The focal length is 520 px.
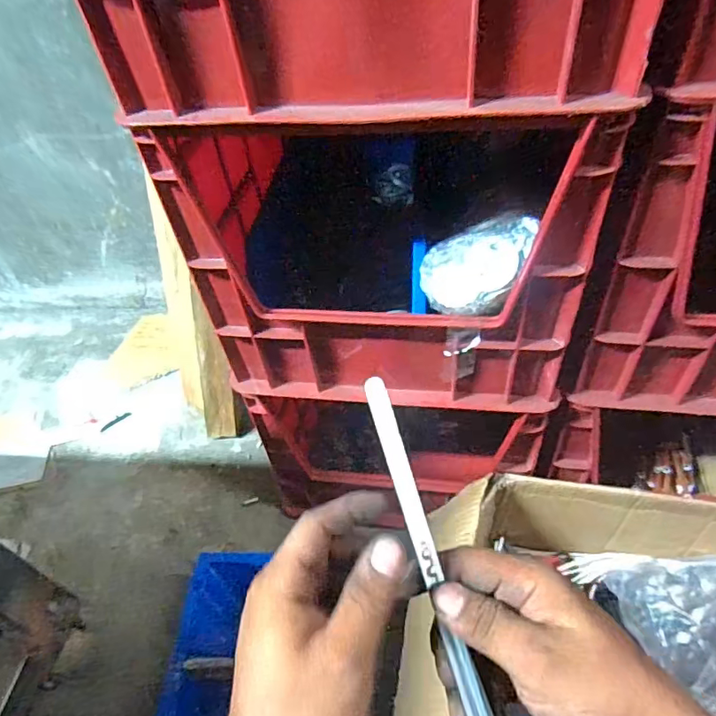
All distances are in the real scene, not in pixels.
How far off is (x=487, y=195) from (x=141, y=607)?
32.51 inches

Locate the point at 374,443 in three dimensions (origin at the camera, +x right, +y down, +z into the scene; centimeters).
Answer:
(3.0, 15.4, 94.1)

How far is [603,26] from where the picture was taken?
1.068ft

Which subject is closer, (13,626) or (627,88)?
(627,88)

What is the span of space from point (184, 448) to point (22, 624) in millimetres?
414

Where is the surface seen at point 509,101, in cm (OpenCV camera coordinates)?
(10.3, -17.5, 35.4)

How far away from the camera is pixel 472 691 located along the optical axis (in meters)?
0.26

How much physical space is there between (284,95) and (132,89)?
0.393 ft

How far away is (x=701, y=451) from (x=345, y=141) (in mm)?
711

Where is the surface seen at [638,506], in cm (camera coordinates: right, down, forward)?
(34.6, 18.4, 64.2)

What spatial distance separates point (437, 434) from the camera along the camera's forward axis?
37.93 inches

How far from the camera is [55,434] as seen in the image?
1029mm

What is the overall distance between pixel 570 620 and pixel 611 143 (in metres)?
0.31

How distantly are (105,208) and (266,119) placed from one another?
0.88 m

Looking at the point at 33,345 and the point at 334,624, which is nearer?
the point at 334,624

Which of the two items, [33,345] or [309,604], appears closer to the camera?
[309,604]

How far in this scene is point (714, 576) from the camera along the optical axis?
0.67 metres

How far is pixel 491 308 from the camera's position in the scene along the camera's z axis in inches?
19.45

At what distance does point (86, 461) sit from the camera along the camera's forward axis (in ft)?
3.17

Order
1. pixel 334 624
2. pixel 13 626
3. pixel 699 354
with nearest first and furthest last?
pixel 334 624 → pixel 699 354 → pixel 13 626

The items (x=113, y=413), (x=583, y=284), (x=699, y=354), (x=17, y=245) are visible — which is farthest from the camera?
(x=17, y=245)

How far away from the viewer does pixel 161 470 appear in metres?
0.96

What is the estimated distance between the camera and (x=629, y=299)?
1.591 ft
